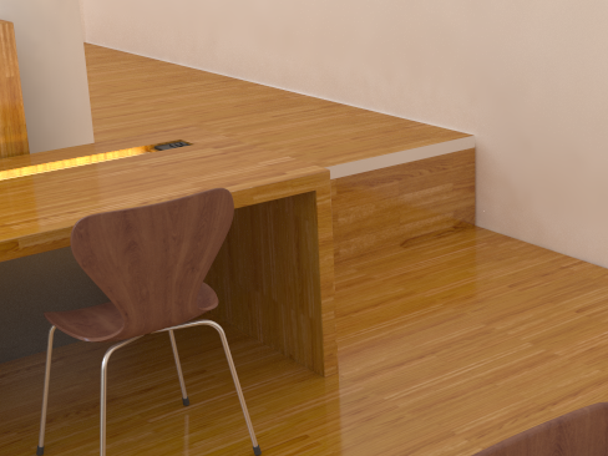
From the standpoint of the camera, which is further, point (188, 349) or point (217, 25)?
point (217, 25)

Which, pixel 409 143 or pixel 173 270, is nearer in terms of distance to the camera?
pixel 173 270

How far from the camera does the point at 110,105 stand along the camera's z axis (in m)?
5.20

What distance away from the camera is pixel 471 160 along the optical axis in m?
4.34

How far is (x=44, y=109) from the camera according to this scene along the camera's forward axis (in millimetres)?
3789

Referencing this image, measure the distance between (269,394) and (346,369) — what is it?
255 millimetres

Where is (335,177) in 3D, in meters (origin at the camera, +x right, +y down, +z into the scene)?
(0.12, -0.18, 3.98)

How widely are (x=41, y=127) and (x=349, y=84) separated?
1.62 m

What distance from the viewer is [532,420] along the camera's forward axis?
9.31ft

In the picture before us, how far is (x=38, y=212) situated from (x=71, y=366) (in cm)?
75

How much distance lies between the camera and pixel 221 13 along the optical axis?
5777 millimetres

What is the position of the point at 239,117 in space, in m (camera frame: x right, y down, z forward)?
(-0.27, -0.48, 4.82)

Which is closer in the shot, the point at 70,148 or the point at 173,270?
the point at 173,270

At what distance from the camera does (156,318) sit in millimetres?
2546

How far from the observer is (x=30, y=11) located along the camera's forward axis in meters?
3.69

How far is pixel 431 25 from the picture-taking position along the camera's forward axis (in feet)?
14.5

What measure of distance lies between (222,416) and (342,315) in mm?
743

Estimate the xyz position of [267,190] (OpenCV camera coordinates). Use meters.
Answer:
(-0.09, -0.10, 2.90)

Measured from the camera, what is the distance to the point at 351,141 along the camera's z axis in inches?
170

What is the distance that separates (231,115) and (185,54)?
144 cm

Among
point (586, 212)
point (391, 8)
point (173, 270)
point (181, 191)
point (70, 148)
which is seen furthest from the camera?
point (391, 8)

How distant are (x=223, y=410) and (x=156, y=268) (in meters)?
0.66

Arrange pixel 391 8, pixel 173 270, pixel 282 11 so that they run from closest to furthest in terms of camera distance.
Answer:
1. pixel 173 270
2. pixel 391 8
3. pixel 282 11
